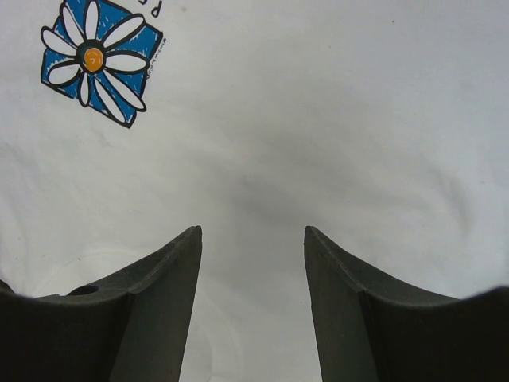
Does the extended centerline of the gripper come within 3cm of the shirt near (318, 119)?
no
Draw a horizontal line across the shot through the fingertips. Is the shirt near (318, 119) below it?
no
